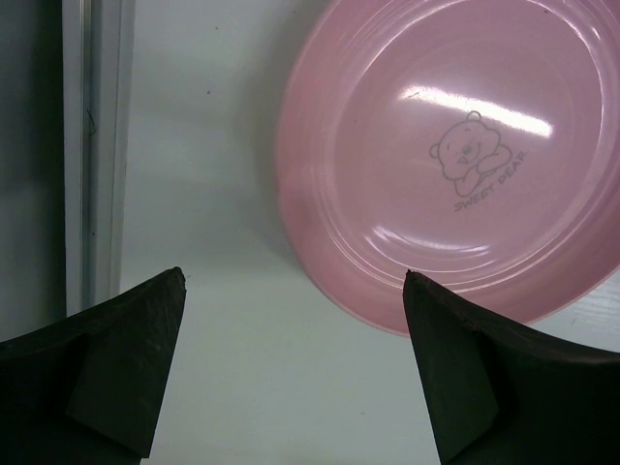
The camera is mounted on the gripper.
Taking depth into account, the spot at [53, 199] and the pink plate located at [455, 155] are 245 millimeters apart.
From the spot at [561, 41] to the spot at [76, 404] it is 223 millimeters.
The spot at [397, 222] and the spot at [154, 185] sit about 127 millimeters from each other.
In the real scene, the spot at [82, 69] and the spot at [152, 264] are separated by 115 millimeters, point to point.
